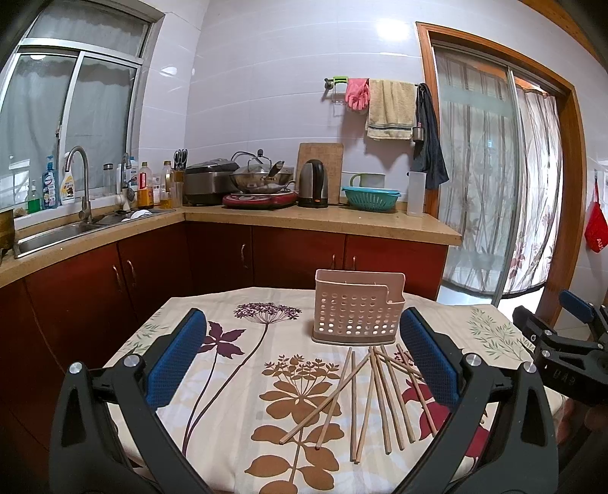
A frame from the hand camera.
Input: distance camera the point at x=128, y=189
a. 48 cm
b. 102 cm
c. 214 cm
Output: b
Input: distance camera the point at x=494, y=246
a. 125 cm
b. 64 cm
Output: a
Input: distance camera the point at x=372, y=322
a. 30 cm
b. 65 cm
c. 44 cm
d. 97 cm
Output: c
Input: distance camera the point at x=257, y=336
a. 48 cm
b. 70 cm
Output: a
Input: distance camera the point at x=443, y=111
a. 50 cm
b. 76 cm
c. 118 cm
d. 182 cm
Output: c
